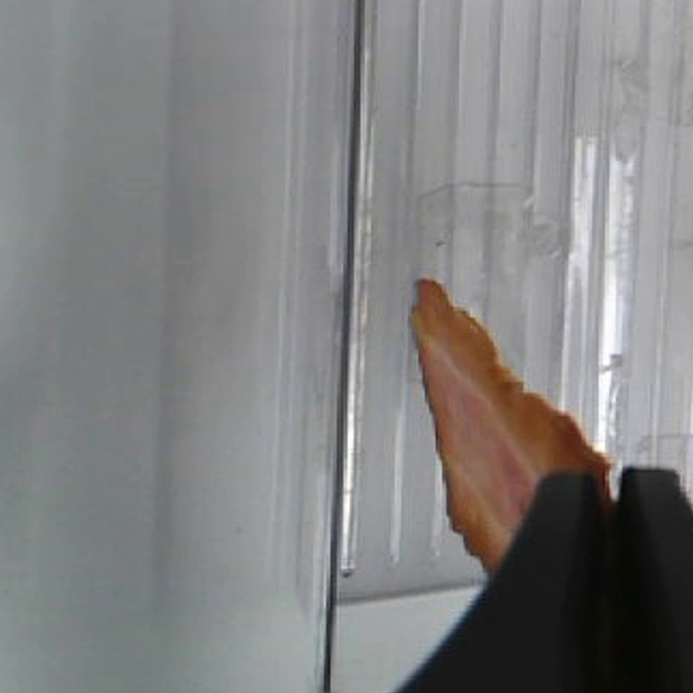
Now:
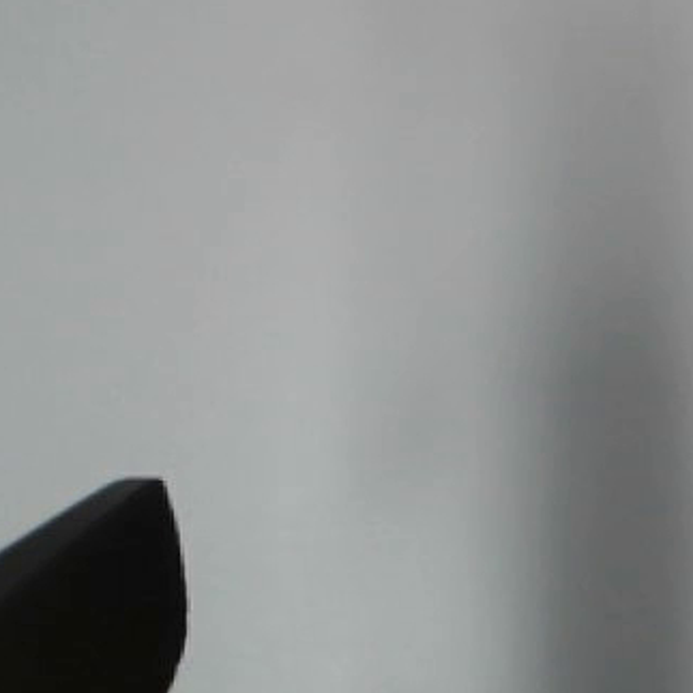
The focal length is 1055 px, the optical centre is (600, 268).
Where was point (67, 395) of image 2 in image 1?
out of view
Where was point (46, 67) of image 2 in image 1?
out of view
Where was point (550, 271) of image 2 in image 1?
out of view
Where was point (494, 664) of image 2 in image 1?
out of view
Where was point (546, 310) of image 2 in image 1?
out of view
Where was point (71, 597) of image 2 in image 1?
on the gripper
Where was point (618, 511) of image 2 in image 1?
out of view
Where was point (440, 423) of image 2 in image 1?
out of view
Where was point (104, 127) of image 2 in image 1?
out of view
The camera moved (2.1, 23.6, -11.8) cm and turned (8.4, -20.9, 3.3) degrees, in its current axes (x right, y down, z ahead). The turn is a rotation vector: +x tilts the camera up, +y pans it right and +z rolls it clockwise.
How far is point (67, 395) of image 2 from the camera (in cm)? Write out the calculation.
Match in image 1: out of view, so can't triangulate
Depth ≈ 33.5 cm
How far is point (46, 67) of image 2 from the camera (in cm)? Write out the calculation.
Match in image 1: out of view, so can't triangulate
Depth ≈ 34.4 cm
